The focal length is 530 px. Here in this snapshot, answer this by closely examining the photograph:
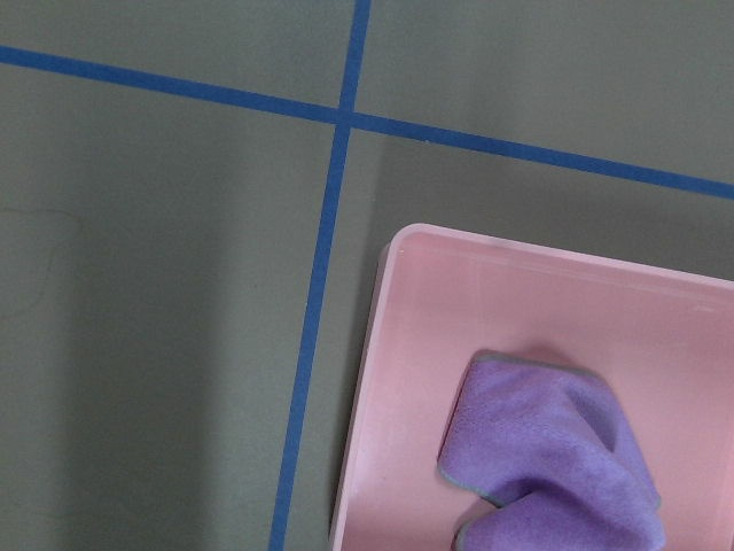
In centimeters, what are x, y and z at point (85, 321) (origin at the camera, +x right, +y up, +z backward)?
(-18.2, -3.1, -34.0)

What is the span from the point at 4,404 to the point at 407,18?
361 mm

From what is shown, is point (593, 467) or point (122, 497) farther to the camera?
point (122, 497)

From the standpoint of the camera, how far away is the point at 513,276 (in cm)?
36.3

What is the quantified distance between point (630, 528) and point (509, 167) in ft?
0.768

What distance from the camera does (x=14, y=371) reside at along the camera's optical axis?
1.111ft

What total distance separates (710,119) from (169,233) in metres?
0.378

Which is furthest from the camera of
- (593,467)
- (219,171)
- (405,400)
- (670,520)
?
(670,520)

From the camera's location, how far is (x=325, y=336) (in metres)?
0.356

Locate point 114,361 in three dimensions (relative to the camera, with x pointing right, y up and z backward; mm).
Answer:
(-165, -57, -344)

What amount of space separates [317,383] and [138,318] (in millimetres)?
124

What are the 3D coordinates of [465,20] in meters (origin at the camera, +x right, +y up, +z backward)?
(0.064, 0.167, -0.348)

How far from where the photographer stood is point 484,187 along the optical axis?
0.359 m

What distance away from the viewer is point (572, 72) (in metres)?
0.359

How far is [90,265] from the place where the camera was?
0.338 m

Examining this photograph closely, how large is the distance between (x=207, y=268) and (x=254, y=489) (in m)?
0.153

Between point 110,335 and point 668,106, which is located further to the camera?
point 668,106

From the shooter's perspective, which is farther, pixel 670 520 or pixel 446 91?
pixel 670 520

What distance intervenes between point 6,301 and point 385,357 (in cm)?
24.5

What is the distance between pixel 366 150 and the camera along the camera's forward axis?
34.9 cm

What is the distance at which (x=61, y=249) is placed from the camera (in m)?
0.335

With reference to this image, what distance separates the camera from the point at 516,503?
0.354 metres

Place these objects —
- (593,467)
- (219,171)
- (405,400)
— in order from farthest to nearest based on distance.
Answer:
1. (405,400)
2. (219,171)
3. (593,467)
